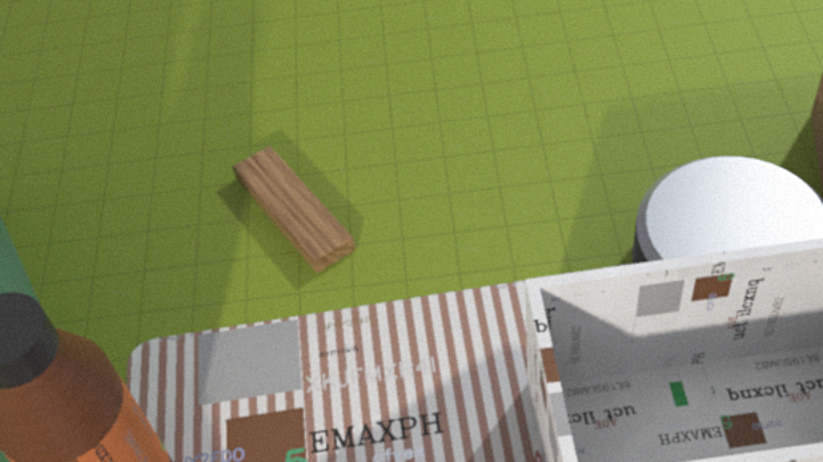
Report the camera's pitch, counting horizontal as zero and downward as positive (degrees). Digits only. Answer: 50
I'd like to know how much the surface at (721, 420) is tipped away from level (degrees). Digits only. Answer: 0
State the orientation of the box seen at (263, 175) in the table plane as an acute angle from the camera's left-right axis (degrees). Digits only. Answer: 55
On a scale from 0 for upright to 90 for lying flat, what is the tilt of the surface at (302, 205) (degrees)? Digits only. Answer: 90
